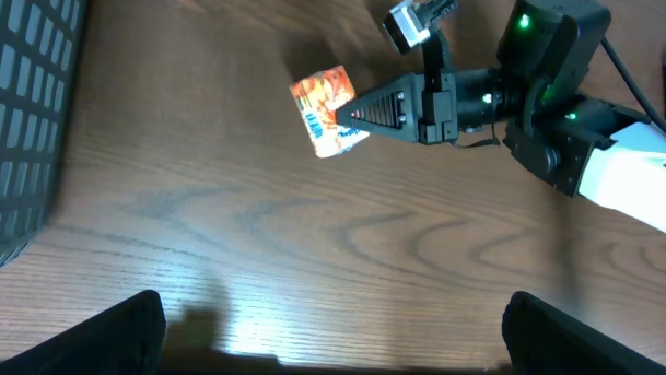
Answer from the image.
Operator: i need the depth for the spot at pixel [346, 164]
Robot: About 0.433 metres.
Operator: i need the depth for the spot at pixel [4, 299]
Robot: About 0.347 metres.
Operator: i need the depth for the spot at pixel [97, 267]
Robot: About 0.367 metres.
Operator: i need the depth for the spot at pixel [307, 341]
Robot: About 0.425 metres.
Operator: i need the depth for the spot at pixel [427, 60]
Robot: About 0.333 metres.
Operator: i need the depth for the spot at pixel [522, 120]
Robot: About 0.323 metres.
